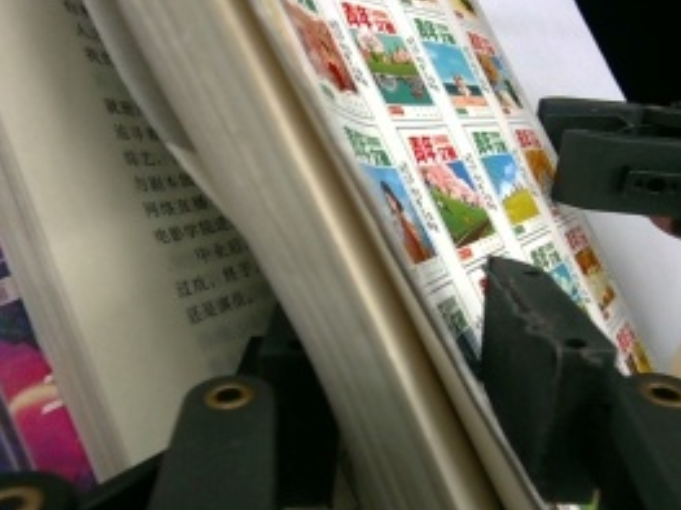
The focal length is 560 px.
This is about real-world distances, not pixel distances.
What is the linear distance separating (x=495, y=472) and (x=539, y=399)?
1.1cm

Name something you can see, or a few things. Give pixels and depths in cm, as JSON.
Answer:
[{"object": "top magazine", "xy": [337, 239], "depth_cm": 7.4}]

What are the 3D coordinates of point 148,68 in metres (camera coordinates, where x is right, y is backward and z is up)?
(-0.029, -0.087, 0.028)

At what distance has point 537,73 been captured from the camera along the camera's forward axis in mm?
299

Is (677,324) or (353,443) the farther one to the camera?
(677,324)

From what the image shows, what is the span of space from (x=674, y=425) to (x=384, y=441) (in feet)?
0.119

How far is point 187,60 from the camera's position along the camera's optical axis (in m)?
0.079

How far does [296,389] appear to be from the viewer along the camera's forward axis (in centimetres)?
8.2

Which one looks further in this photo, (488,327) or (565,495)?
(488,327)

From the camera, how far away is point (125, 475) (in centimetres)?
6.7

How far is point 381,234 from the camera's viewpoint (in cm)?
7.8

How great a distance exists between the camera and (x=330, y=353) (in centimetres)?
7.9

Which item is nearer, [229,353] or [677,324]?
[229,353]

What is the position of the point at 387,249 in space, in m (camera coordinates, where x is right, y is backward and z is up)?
(0.007, -0.077, 0.001)

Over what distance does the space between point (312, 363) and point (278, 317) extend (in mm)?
16

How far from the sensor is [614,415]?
0.067m

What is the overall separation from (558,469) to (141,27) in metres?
0.085

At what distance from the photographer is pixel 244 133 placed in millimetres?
77
